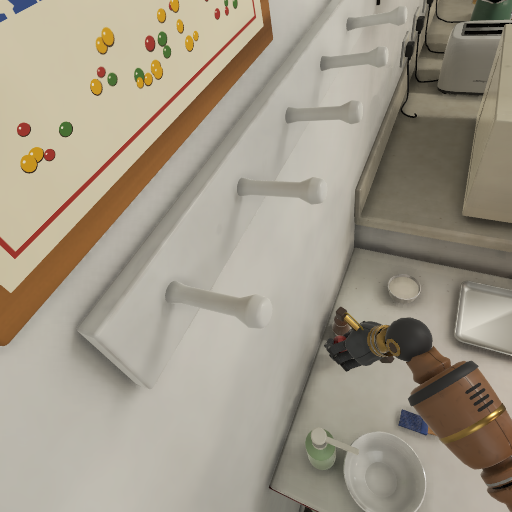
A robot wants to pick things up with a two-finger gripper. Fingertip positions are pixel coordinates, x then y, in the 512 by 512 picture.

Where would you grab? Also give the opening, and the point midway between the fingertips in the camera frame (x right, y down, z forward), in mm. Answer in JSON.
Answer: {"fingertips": [[386, 294], [421, 297]], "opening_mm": 90, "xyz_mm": [403, 108, 1016]}

